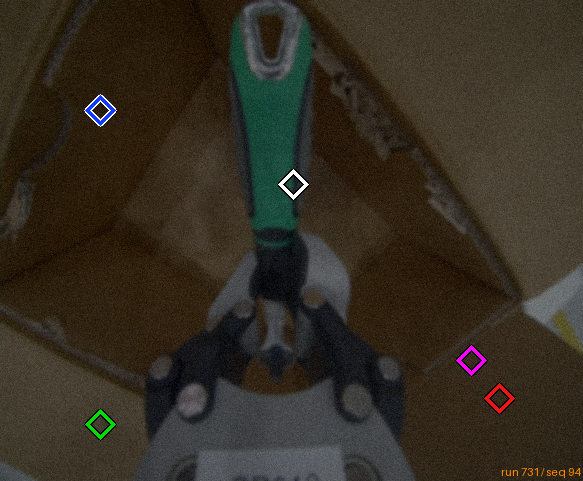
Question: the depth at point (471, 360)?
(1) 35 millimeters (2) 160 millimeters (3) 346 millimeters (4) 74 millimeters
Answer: 2

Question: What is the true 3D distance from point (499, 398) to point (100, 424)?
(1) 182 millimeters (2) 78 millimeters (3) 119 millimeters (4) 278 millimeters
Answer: 4

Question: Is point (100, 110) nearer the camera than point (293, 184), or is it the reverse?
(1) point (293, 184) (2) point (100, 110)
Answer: 1

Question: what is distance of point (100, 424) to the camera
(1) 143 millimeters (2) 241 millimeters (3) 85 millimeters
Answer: 1

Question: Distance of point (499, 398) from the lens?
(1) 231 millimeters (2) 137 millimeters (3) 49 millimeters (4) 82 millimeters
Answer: 2

